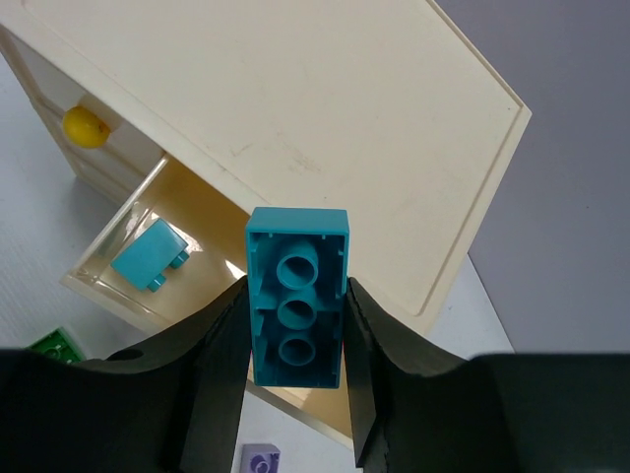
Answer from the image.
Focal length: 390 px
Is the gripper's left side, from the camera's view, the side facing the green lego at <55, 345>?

yes

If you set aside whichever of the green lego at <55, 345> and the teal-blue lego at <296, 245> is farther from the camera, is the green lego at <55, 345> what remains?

no

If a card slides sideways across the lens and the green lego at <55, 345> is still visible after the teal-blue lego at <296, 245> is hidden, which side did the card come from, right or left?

right

